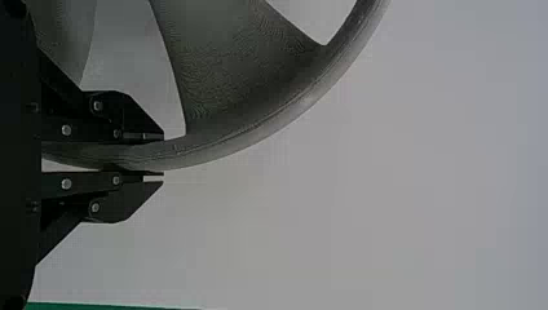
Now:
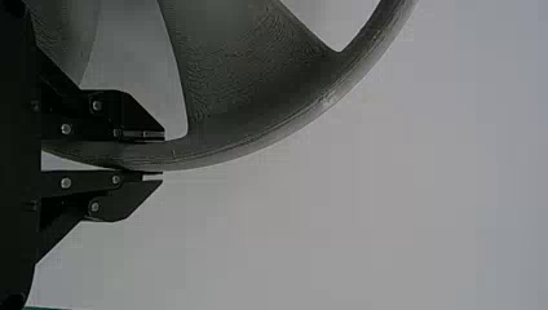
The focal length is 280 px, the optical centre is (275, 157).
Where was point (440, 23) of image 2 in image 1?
[381, 88]
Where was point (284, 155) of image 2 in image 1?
[261, 200]
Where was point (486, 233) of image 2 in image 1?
[439, 260]
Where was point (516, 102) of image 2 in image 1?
[449, 148]
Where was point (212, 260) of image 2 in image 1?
[201, 297]
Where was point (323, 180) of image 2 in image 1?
[295, 220]
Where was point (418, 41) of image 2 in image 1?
[365, 103]
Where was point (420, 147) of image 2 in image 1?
[375, 189]
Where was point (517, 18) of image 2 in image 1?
[441, 83]
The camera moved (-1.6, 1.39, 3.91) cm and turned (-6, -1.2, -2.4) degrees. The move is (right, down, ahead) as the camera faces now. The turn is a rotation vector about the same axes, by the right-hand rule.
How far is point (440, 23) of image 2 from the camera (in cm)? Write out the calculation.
In image 1: (381, 88)
Lens distortion: small
Without the rotation = (381, 88) rotated by (6, 1.2, 2.4) degrees = (395, 60)
Parallax in x = 395 - 440 = -45 px
Pixels from centre = 395 - 275 = 120 px
Depth = (focal length * move right - pixels from centre * move ahead) / parallax = (280 * (-1.6) - 120 * 3.91) / (-45) = (-448 - 469.2) / (-45) = -917.2 / (-45) = 20.4 cm
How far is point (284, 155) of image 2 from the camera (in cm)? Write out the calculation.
In image 1: (261, 200)
Lens distortion: small
Without the rotation = (261, 200) rotated by (6, 1.2, 2.4) degrees = (266, 170)
Parallax in x = 266 - 284 = -18 px
Pixels from centre = 266 - 275 = -9 px
Depth = (focal length * move right - pixels from centre * move ahead) / parallax = (280 * (-1.6) - (-9) * 3.91) / (-18) = (-448 - (-35.19)) / (-18) = -412.81 / (-18) = 22.9 cm
